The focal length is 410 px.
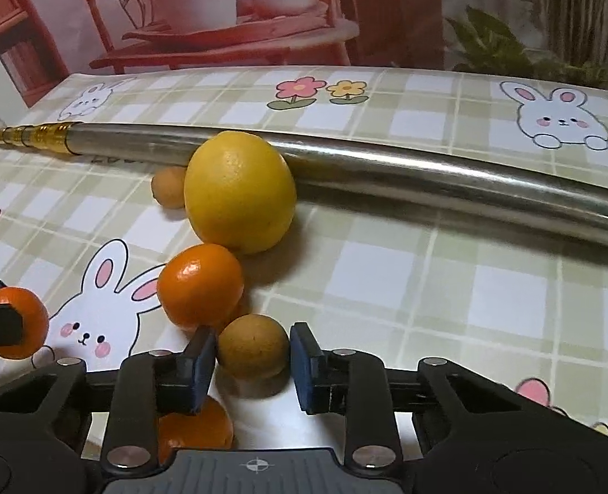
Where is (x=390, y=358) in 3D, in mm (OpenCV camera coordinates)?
(38, 48, 173)

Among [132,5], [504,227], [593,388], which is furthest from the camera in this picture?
[132,5]

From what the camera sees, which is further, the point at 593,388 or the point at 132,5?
the point at 132,5

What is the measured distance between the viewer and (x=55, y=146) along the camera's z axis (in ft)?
1.123

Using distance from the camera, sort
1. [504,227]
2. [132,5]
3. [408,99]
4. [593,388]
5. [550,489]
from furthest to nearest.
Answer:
1. [132,5]
2. [408,99]
3. [504,227]
4. [593,388]
5. [550,489]

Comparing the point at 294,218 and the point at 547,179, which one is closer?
the point at 547,179

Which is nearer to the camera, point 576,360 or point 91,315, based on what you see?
point 576,360

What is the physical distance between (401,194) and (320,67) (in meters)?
0.214

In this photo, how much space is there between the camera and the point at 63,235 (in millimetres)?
272

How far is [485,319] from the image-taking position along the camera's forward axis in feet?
0.573

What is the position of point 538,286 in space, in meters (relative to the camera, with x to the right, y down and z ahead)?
(0.114, 0.019, 0.178)

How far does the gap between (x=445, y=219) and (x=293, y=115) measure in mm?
155

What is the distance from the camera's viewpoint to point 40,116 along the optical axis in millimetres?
454

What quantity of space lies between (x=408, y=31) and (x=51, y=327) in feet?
1.746

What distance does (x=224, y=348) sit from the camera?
141 mm

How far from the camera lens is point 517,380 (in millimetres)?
153

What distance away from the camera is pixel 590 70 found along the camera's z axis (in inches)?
16.96

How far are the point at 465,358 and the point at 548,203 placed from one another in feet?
0.279

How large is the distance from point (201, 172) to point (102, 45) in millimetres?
619

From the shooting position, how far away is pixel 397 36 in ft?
1.672

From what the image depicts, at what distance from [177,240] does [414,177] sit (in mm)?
141

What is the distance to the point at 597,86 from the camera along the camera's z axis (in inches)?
17.35

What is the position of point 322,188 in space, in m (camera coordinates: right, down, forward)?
(0.011, -0.034, 0.248)
